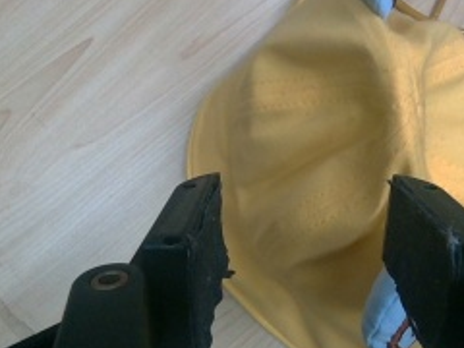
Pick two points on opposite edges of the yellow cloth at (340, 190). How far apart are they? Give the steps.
Real size ~ 17.9 cm
Opposite edges: (259, 321), (444, 25)
Apparent size = sqrt((444 - 259)**2 + (321 - 25)**2) = 349 px
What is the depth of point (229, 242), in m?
0.243
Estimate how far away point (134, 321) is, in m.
0.062
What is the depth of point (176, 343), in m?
0.080
